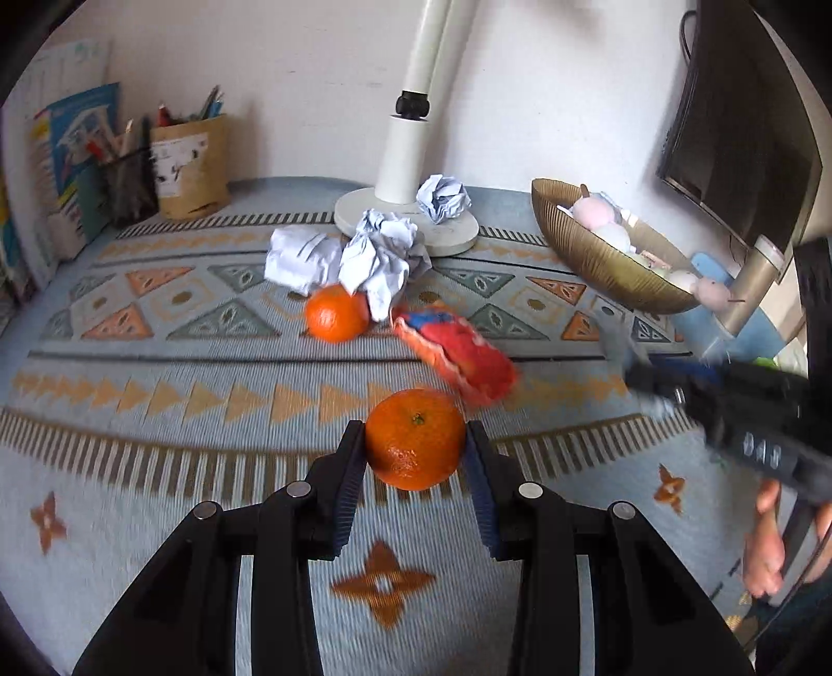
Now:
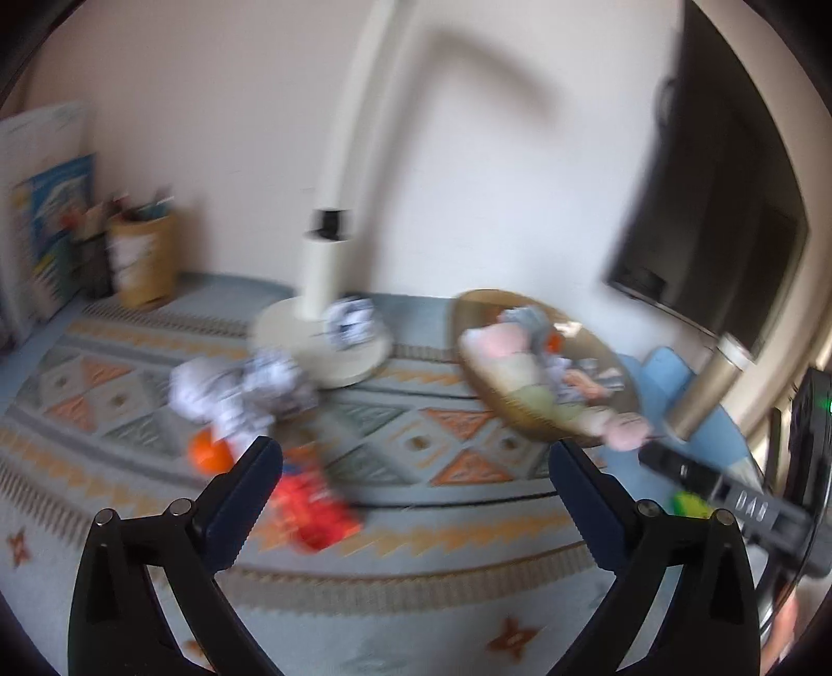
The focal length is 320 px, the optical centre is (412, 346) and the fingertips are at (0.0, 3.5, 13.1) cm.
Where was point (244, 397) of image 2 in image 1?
[373, 241]
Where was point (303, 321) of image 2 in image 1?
[388, 202]
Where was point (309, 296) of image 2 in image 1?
[393, 177]
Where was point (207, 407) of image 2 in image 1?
[320, 267]
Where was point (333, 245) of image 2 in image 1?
[419, 125]
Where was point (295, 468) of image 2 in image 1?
[442, 316]
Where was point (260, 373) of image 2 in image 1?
[378, 226]
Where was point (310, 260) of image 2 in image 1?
[396, 140]
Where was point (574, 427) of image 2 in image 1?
[672, 284]
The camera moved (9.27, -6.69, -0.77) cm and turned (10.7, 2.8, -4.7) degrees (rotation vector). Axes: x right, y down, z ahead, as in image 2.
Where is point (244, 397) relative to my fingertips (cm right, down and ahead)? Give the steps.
Same point in image 1: (373, 241)
Lens distortion: too large to triangulate
Depth ≈ 20.2 cm
Right of the camera ≈ -11.9 cm
Down from the camera ≈ 3.6 cm
From the fingertips = (right, down, depth) − fingertips = (-11.9, 3.6, 20.2) − (0.0, 3.5, 13.1) = (-11.9, 0.1, 7.1) cm
If I closed now, would that point be between the fingertips? no
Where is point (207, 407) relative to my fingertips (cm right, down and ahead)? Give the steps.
Same point in image 1: (320, 267)
Lens distortion: too large to triangulate
Depth ≈ 21.1 cm
Right of the camera ≈ -16.1 cm
Down from the camera ≈ 4.8 cm
From the fingertips = (right, down, depth) − fingertips = (-16.1, 4.8, 21.1) − (0.0, 3.5, 13.1) = (-16.1, 1.3, 8.0) cm
If I closed now, would that point be between the fingertips? no
